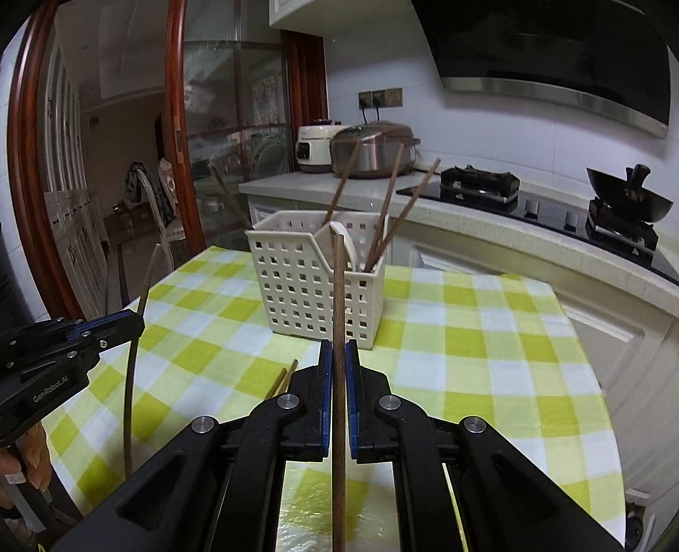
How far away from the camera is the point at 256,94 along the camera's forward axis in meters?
1.16

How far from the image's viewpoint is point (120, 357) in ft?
1.01

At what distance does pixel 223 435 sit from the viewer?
2.57 inches

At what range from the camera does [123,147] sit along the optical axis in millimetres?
3410

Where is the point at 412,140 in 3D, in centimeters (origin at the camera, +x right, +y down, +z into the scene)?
(28.6, -53.1, 94.3)

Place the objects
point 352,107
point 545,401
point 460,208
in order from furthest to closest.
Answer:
point 352,107
point 460,208
point 545,401

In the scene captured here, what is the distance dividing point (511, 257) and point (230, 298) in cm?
54.0

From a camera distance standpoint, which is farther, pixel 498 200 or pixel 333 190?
pixel 333 190

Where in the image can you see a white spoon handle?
[347, 243]

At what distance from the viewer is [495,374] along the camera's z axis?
0.27m

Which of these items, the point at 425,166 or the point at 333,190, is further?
the point at 425,166

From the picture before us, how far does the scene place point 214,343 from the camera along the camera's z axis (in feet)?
1.13

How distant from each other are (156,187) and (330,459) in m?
2.40

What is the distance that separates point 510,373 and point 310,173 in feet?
3.81

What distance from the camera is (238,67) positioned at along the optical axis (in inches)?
39.82

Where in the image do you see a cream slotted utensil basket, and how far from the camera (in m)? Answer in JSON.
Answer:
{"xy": [319, 283], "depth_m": 0.295}

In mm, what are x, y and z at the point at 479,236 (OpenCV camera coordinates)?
(279, -80, 489)

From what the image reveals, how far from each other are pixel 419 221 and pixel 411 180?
14.70 inches

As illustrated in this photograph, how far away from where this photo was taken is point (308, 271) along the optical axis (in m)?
0.29
